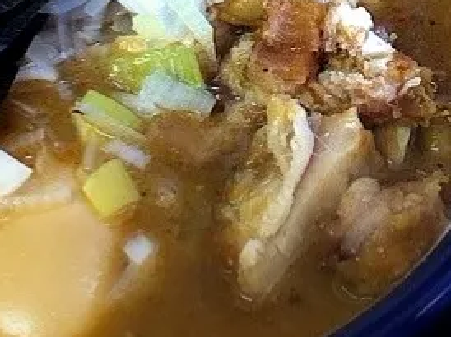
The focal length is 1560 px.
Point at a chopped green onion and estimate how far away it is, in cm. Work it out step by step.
Pixel: (152, 63)
Edge pixels: (109, 69), (198, 63)
Size in the image = sqrt((198 - 109)^2 + (69 - 63)^2) = 89 px
Physical size ≈ 2.1 cm
Depth = focal length * physical size / size in the image = 1560 * 2.1 / 89 = 36.8 cm
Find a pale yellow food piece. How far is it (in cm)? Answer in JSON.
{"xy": [25, 273], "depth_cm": 33.5}
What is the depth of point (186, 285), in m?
0.34
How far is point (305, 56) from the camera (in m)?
0.36
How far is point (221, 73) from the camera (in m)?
0.36
